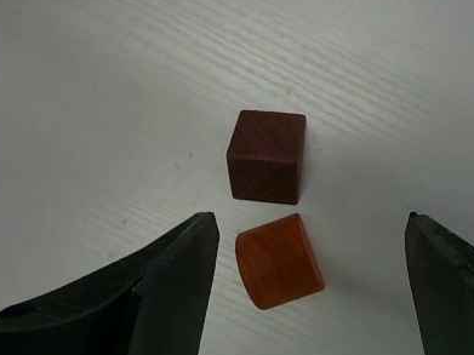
Is the orange block near (x=279, y=259) narrow enough for the jaws at an opening of 60 mm? True or false?
true
In the image, should the orange block near (x=279, y=259) move up or down to reach the dark reddish cube near (x=266, y=156)?
up
